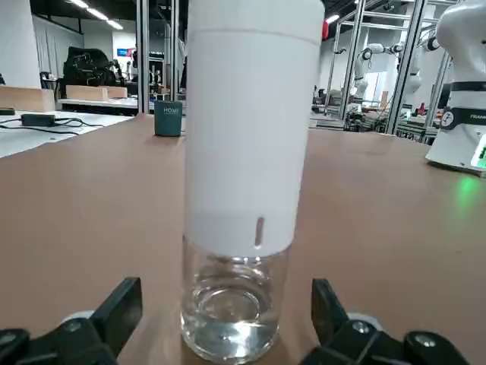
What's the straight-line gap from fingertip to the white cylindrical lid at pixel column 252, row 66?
approximately 10.7cm
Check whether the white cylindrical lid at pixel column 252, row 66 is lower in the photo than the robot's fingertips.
no
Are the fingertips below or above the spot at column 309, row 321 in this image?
above
